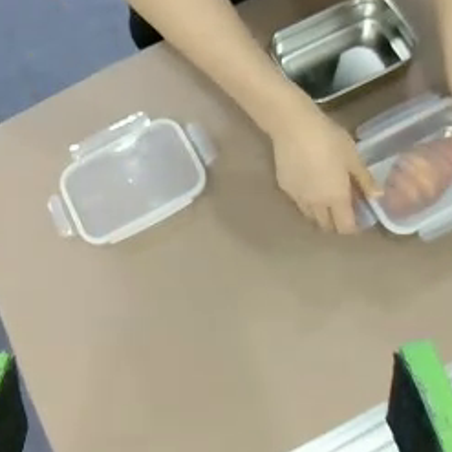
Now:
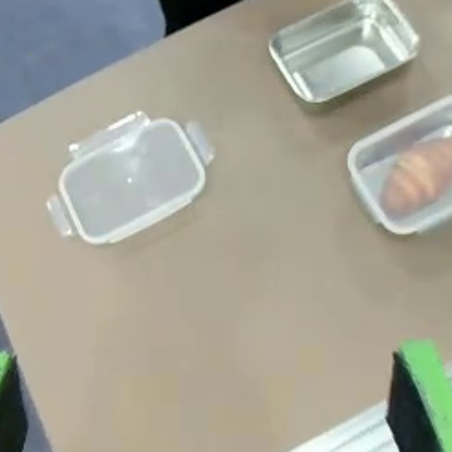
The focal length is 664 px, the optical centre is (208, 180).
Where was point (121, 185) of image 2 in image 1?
[122, 186]
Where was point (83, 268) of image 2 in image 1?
[83, 268]
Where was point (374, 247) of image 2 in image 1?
[374, 249]
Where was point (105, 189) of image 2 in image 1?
[106, 190]
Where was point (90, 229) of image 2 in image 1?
[91, 230]
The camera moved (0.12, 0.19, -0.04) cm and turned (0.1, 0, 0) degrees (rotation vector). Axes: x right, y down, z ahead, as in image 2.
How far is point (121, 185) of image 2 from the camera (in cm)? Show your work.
Same point in image 1: (122, 186)
Lens distortion: small
Corrected for the turn = (122, 186) rotated by (-0.1, 0, 0) degrees = (122, 187)
Parallax in y = 187 - 185 = 2 px, too small to triangulate
Depth ≈ 89.2 cm
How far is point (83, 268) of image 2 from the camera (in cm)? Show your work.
Same point in image 1: (83, 268)
Lens distortion: small
Corrected for the turn = (83, 268) rotated by (-0.1, 0, 0) degrees = (83, 269)
Parallax in y = 269 - 268 = 1 px, too small to triangulate
Depth ≈ 85.7 cm
